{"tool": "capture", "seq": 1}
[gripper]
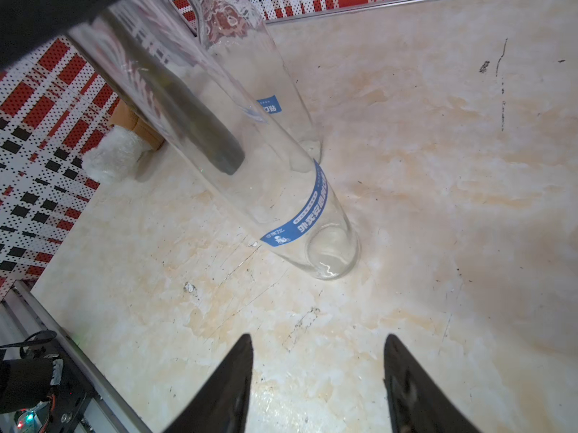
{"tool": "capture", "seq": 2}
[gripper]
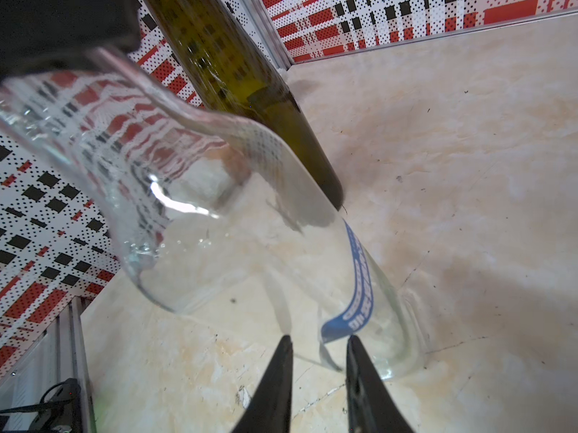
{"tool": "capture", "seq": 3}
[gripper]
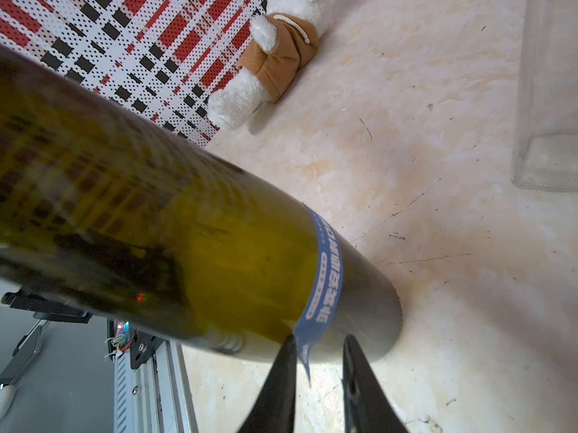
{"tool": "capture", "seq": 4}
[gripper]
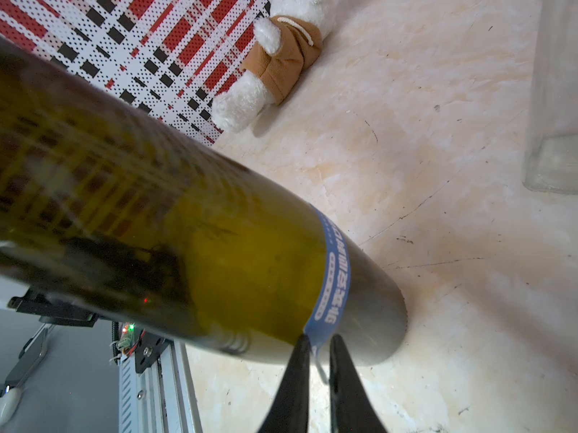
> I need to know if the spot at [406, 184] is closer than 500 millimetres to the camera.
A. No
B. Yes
B. Yes
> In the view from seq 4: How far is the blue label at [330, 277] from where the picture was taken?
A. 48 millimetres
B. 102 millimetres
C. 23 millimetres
B. 102 millimetres
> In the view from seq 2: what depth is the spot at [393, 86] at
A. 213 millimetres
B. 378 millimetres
B. 378 millimetres
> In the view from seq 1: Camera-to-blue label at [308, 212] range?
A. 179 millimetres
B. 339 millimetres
A. 179 millimetres
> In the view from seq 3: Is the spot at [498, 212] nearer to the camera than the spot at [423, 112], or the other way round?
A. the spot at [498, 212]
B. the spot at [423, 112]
A. the spot at [498, 212]
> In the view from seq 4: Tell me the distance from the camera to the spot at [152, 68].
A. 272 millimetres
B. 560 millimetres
B. 560 millimetres
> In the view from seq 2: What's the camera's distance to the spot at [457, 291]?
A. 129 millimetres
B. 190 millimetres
B. 190 millimetres
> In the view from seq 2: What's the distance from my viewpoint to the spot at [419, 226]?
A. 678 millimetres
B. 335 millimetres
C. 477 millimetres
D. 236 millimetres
D. 236 millimetres
